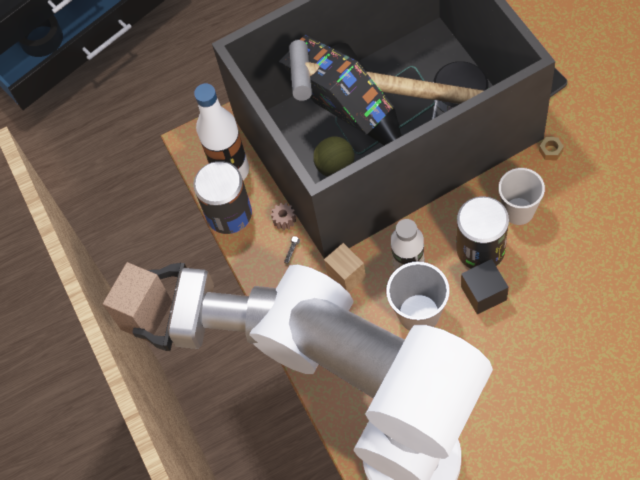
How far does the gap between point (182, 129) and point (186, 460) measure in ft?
1.815

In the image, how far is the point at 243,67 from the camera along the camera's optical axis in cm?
182.4

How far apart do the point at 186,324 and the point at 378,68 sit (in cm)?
59.0

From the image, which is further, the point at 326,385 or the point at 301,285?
the point at 326,385

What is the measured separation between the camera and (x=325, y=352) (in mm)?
1502

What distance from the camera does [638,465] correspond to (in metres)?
1.657

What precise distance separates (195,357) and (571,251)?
3.855 feet

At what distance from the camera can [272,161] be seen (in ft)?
5.927

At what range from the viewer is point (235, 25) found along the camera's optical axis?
3121mm

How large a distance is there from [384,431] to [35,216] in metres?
0.634

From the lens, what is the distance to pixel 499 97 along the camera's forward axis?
169.0 cm

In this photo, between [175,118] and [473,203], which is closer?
[473,203]

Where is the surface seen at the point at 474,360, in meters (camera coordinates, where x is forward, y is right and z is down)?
(1.326, 0.172, 0.134)

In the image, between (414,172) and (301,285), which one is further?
(414,172)

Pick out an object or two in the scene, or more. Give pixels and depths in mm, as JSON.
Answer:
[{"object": "can", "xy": [481, 231], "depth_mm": 1709}]

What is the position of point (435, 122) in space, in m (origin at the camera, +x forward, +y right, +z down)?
(1.666, 0.162, -0.164)

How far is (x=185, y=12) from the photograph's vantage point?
3.154 metres

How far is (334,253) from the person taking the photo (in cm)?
177.7
